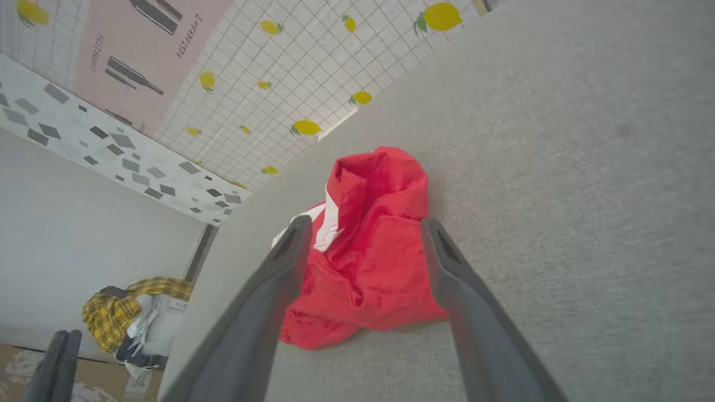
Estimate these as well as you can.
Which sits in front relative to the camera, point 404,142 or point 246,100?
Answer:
point 404,142
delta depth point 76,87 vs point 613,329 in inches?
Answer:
33.3
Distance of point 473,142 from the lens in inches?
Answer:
9.1
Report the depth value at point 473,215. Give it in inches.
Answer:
7.9
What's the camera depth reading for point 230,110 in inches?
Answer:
40.4
